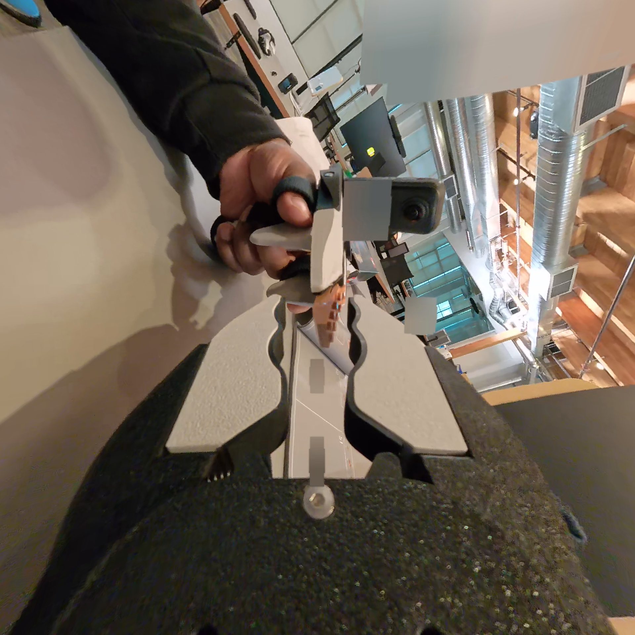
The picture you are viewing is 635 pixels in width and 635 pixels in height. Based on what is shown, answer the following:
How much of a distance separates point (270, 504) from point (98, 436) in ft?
0.386

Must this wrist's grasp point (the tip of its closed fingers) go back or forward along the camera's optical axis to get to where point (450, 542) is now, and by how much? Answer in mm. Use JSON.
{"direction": "back", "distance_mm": 99}

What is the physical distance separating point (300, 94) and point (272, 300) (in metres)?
3.225

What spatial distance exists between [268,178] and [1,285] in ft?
0.545

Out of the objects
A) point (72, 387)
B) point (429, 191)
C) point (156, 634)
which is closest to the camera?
point (156, 634)

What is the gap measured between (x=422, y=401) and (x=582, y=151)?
3.774 m

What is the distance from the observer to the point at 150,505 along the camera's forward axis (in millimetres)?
52

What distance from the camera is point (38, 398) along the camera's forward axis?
0.109m

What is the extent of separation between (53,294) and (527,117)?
5579 millimetres

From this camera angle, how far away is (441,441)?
2.53 inches

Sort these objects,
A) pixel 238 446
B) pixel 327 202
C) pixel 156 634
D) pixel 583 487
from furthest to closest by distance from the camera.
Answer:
1. pixel 583 487
2. pixel 327 202
3. pixel 238 446
4. pixel 156 634

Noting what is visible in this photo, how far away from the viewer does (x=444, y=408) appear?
7.2cm

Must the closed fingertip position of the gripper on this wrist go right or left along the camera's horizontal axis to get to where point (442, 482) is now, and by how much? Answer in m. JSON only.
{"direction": "right", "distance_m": 0.027}

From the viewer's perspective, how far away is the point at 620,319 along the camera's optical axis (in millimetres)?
3564

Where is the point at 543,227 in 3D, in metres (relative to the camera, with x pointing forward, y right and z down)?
(3.348, 2.845, -1.137)

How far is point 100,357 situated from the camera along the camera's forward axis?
0.441 ft

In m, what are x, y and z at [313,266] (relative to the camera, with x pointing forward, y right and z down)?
(0.145, -0.002, -0.028)

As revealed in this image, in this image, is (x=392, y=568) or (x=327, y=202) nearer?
(x=392, y=568)

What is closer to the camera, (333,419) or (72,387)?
(72,387)

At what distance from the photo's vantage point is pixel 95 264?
151 millimetres

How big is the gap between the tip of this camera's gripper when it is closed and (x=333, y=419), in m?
0.216

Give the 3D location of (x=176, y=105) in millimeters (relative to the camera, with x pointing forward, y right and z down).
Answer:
(228, -121, -182)

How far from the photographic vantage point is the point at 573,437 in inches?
18.44

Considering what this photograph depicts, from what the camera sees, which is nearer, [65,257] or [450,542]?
[450,542]

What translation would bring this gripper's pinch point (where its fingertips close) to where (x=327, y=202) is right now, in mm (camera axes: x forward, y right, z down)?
(27, 7, -64)

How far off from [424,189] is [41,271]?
25.4 cm

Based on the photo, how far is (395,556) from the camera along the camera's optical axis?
43 millimetres
